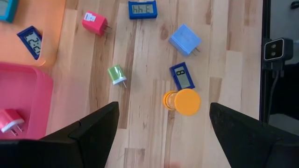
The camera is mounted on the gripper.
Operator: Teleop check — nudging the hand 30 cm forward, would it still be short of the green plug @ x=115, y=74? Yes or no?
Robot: no
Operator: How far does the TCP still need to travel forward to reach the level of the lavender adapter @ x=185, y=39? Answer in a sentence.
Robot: In the gripper's forward direction, the gap from the tips to the lavender adapter @ x=185, y=39 measures 24.4 cm.
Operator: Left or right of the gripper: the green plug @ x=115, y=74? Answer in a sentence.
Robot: The green plug @ x=115, y=74 is positioned to the gripper's left.
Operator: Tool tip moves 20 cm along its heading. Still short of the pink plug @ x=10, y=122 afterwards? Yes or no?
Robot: no
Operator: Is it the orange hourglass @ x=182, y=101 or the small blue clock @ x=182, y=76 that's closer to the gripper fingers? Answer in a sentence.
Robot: Of the orange hourglass @ x=182, y=101 and the small blue clock @ x=182, y=76, the fingers are closer to the orange hourglass.
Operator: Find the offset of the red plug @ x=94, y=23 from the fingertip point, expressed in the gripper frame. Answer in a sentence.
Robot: The TCP reaches the red plug @ x=94, y=23 after a tool-frame translation of 12.1 cm to the left, 6.9 cm up and 22.6 cm forward.
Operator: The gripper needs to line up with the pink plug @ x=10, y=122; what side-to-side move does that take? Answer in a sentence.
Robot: The sideways correction needed to align the end effector with the pink plug @ x=10, y=122 is 26.6 cm to the left.
